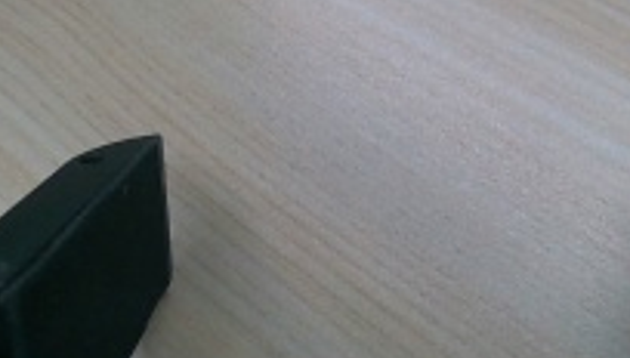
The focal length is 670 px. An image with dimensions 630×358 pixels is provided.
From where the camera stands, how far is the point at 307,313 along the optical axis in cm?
10.4

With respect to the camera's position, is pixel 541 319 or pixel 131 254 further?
pixel 541 319

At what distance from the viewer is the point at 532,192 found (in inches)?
4.29

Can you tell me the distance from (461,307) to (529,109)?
0.037 m

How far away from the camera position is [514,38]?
12.1 centimetres

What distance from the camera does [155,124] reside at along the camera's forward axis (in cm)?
11.9

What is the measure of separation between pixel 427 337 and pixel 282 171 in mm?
36

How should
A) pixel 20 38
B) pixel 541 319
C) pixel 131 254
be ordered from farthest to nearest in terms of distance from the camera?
pixel 20 38
pixel 541 319
pixel 131 254

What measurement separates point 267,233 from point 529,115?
0.049 m

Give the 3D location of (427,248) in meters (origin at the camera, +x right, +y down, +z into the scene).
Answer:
(0.018, 0.011, 0.107)

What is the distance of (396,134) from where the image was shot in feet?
0.377

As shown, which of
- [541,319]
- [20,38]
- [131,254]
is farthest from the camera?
[20,38]

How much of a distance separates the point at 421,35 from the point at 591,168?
0.039m

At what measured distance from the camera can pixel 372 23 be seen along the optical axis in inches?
4.91

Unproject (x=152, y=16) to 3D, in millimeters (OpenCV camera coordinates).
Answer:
(-31, -31, 129)

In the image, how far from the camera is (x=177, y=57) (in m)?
0.125

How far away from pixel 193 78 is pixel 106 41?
0.063 ft

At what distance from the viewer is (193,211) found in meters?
0.113

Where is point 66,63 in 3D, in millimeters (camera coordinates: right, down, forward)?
(-45, -21, 126)

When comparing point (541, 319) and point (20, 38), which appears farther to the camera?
point (20, 38)

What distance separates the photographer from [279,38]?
0.409 ft

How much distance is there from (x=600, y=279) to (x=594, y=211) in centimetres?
1.1
